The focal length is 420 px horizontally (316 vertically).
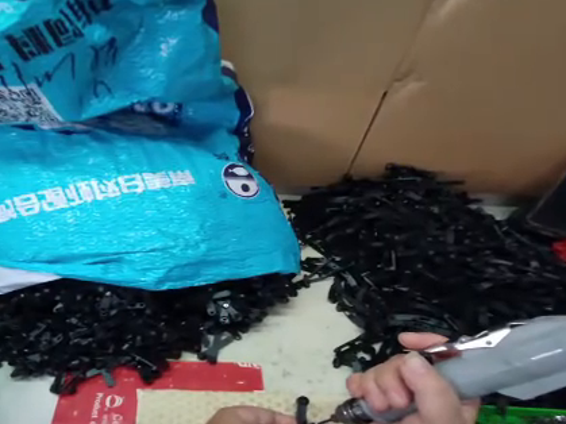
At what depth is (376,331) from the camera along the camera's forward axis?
490 mm

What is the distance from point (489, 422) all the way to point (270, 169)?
0.496m

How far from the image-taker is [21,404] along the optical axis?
33.8cm

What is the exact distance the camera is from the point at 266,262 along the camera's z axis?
447mm

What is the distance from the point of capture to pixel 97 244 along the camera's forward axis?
1.245ft

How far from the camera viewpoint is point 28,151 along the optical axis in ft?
1.307

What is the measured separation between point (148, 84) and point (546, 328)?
1.248ft

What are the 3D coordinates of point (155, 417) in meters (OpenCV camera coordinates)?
(-0.115, 0.251, 0.343)

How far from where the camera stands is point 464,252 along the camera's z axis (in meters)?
0.538

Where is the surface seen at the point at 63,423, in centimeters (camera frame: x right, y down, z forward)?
(-20.3, 26.1, 33.4)

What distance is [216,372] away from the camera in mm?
420

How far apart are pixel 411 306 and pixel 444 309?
1.49 inches

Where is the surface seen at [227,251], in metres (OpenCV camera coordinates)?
(-0.056, 0.052, 0.418)

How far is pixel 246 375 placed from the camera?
42.3cm

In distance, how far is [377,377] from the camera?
0.291 metres

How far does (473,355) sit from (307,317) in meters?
0.275

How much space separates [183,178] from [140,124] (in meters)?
0.122

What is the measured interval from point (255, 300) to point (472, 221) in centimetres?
31.9
